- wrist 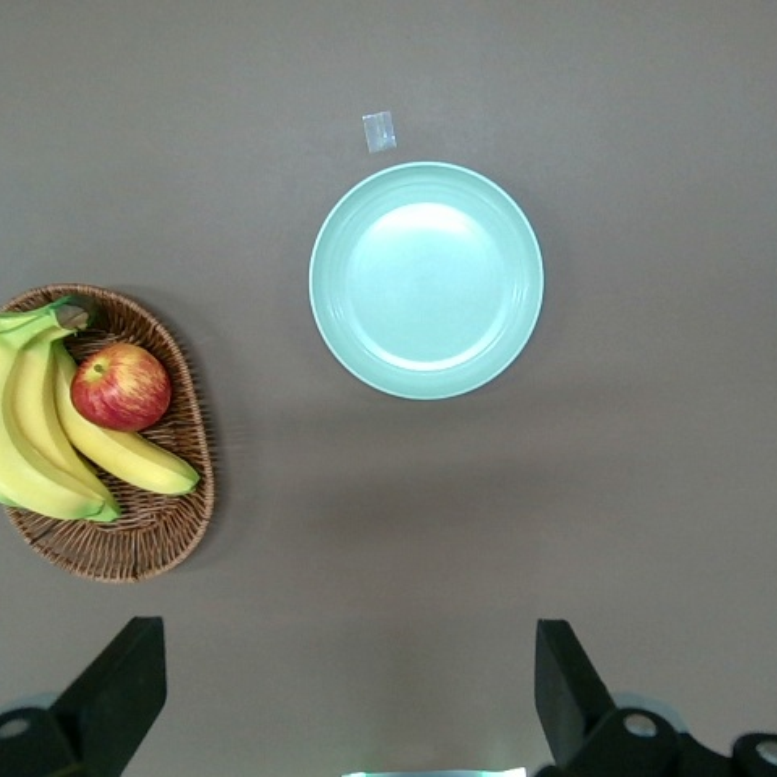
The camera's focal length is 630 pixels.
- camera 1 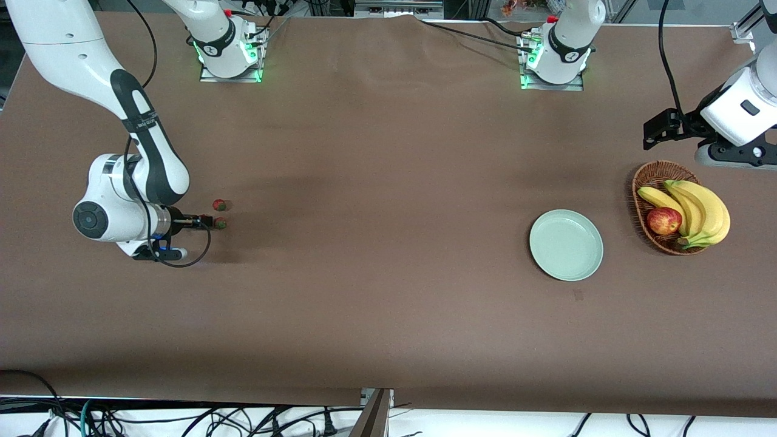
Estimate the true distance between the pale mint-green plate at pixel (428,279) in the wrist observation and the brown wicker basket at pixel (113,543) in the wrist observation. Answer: 388 millimetres.
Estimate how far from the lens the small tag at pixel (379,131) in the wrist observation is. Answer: 524 millimetres.
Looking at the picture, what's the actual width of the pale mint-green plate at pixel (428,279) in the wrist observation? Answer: 198 millimetres.
